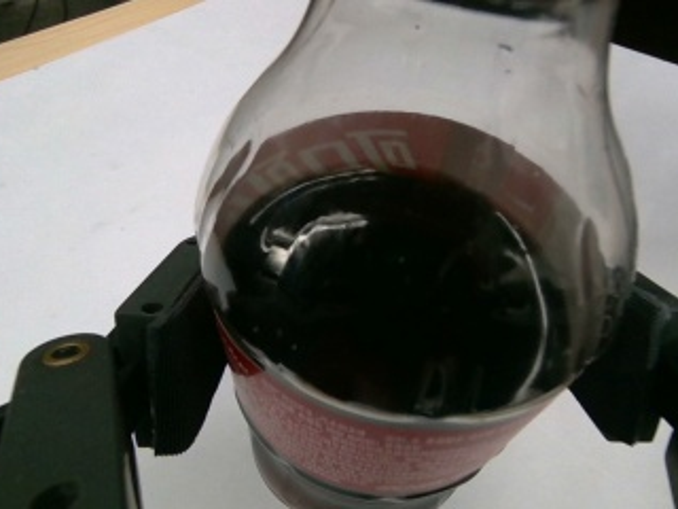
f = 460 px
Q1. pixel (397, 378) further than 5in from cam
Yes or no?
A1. no

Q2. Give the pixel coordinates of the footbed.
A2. I'd need a view that shows the footbed, and this one doesn't.

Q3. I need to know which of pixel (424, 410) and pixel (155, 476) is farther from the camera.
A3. pixel (155, 476)

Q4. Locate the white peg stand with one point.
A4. I don't see any white peg stand in this image.

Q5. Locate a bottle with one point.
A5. (409, 306)

